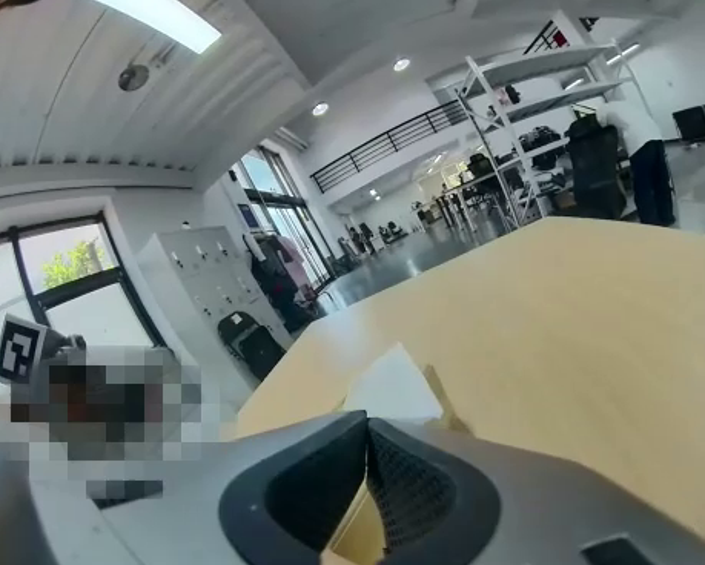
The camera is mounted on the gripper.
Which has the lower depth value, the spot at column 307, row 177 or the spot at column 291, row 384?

the spot at column 291, row 384

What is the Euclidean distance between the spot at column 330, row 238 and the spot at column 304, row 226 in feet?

1.9 feet

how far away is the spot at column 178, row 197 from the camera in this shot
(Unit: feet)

7.8 feet

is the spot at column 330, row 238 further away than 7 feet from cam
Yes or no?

yes

